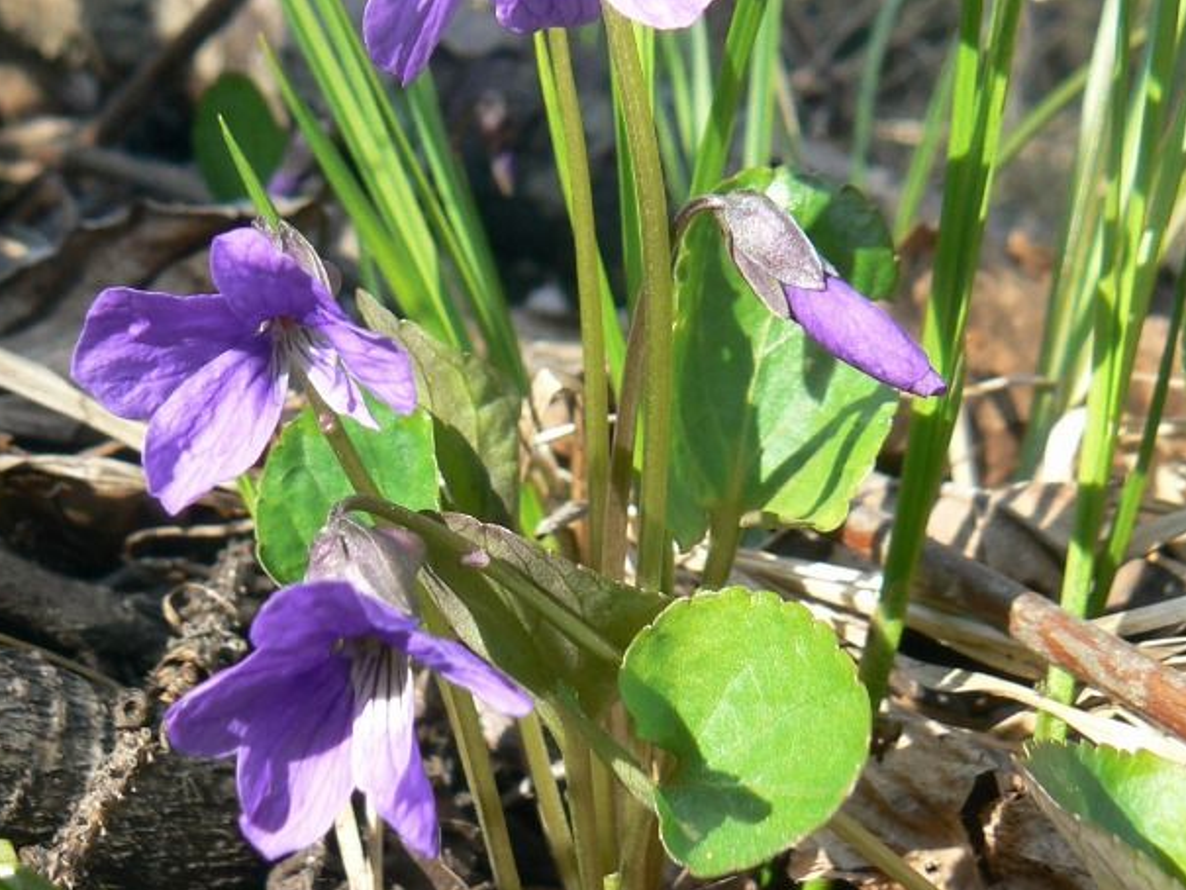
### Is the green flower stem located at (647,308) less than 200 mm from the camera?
yes

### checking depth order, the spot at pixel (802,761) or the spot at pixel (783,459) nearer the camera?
the spot at pixel (802,761)

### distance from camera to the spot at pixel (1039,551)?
~164 mm

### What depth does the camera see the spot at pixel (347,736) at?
~116 mm

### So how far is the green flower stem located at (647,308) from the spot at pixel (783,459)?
~23 mm

